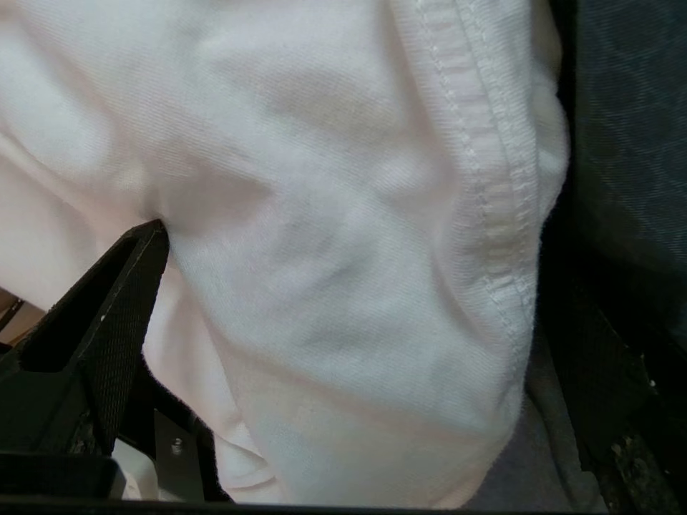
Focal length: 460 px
Please determine how far apart the point at 602,86 and the point at 265,139 are. Use inches.
About 2.7 in.
Which is at a greater distance from the camera, the point at 424,149 or the point at 159,219?
The point at 159,219.
Estimate how far the point at 424,149 lies from the point at 112,166 in the physical scene. Use inches.
About 2.9 in.
